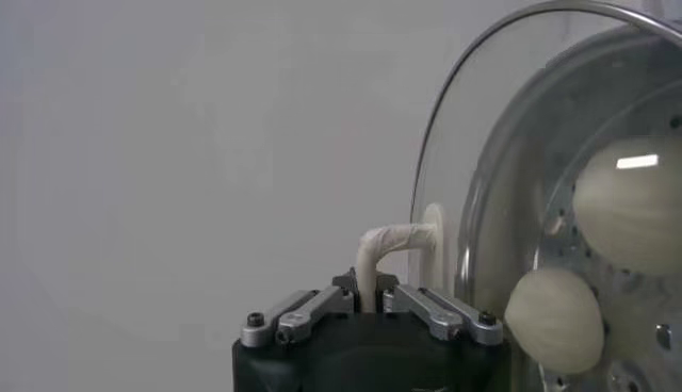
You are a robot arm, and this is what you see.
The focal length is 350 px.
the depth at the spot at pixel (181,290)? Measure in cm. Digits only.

46.5

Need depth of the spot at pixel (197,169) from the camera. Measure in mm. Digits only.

473

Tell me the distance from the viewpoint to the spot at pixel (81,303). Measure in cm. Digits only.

44.1

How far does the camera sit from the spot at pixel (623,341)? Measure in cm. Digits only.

21.5

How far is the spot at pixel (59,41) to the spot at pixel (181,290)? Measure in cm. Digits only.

36.0

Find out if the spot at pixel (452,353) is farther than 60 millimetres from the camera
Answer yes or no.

Yes.

